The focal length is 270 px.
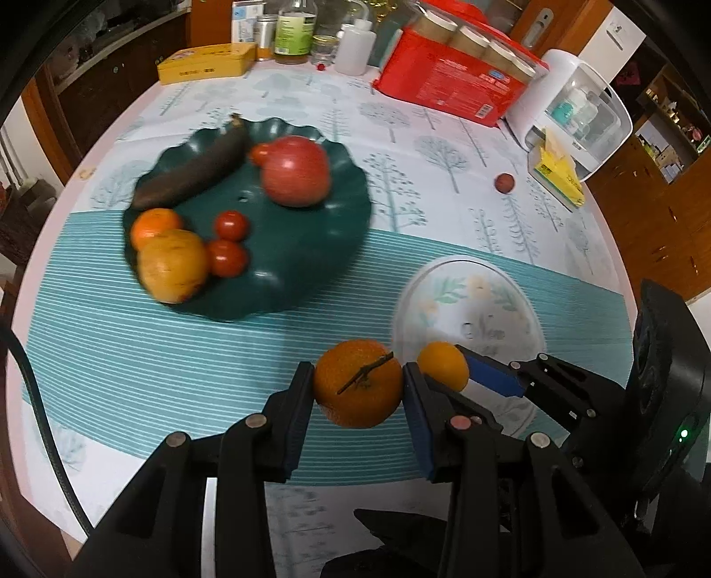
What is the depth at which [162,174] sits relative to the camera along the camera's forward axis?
193 millimetres

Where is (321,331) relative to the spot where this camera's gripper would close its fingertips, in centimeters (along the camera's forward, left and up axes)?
(8.3, 2.6, 1.1)

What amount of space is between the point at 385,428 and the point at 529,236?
332 millimetres

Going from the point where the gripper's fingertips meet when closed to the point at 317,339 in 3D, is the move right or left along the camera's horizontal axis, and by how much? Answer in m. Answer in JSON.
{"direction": "left", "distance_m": 0.029}

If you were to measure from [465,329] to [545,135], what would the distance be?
0.499 metres

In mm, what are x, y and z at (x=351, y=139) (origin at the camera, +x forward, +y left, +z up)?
(311, 4, 211)

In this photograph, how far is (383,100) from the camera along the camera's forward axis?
379 millimetres

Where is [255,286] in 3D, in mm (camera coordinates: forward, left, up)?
(203, 76, 11)

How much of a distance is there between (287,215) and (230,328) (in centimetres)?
11.4

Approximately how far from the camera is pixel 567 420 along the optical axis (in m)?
0.117

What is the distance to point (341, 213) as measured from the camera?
0.244 m

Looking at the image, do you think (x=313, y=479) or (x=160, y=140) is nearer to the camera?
(x=313, y=479)

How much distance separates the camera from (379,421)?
105mm

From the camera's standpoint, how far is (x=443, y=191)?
1.028 ft

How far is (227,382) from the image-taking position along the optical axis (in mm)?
182

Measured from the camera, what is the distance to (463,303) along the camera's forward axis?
0.845ft

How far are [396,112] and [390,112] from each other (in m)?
0.014

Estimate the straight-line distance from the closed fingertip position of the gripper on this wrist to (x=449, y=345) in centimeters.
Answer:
6.3

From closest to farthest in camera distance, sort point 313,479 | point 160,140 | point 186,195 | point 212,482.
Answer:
point 212,482
point 313,479
point 186,195
point 160,140

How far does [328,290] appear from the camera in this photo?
0.747 feet

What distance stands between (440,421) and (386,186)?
0.271 metres

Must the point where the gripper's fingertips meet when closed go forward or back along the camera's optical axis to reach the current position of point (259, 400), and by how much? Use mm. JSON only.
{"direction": "forward", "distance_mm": 53}

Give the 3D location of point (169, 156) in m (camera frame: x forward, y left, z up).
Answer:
(0.212, 0.198, 0.156)

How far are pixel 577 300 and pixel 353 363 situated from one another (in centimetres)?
40.9

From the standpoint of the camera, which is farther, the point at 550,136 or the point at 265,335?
the point at 550,136

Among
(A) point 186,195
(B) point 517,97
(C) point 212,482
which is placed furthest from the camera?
(B) point 517,97

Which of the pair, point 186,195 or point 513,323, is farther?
point 513,323
